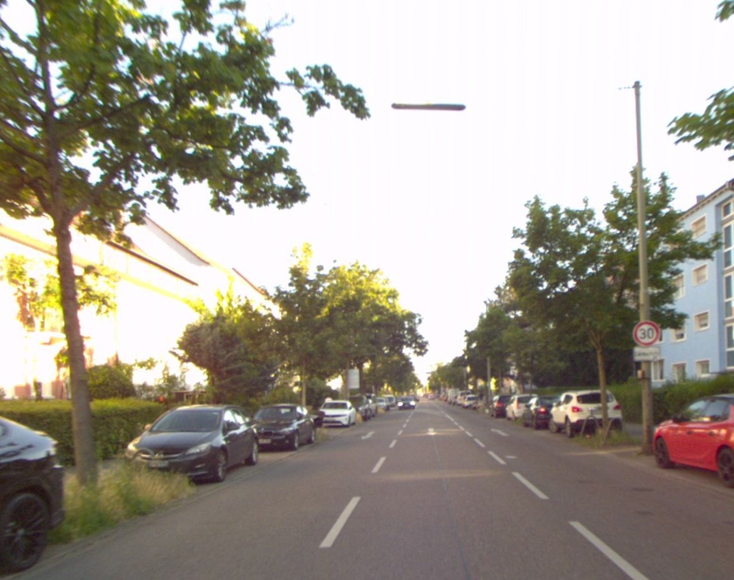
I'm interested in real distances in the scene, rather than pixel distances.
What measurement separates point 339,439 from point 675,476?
15179mm

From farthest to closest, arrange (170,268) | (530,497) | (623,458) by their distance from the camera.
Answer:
1. (170,268)
2. (623,458)
3. (530,497)

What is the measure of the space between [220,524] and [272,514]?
2.56 feet

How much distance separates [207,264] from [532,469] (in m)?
39.1

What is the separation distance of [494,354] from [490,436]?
68.6 ft

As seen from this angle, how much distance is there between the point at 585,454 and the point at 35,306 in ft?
72.5

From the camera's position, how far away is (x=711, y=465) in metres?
8.88

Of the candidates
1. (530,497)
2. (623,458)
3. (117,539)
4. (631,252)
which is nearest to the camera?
(117,539)

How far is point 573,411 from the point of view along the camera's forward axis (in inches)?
740

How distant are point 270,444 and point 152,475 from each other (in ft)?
22.4

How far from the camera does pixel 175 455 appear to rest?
35.9 ft

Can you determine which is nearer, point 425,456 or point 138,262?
point 425,456

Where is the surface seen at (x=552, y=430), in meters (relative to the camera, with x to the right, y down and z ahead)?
(7.21, 5.37, 21.82)

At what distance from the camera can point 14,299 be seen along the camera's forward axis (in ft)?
83.4

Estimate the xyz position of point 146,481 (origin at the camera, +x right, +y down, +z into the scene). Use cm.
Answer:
(-378, 333, 1018)

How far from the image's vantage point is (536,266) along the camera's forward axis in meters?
19.2

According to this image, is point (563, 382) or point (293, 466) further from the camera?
point (563, 382)

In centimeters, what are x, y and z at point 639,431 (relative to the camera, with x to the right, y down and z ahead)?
(1001, 511, 2034)

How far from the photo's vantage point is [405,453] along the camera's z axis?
52.9ft

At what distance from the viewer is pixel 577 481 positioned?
1020 centimetres

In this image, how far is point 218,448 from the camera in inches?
450

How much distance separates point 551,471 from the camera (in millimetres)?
11570

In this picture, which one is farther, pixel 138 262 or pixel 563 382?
pixel 563 382
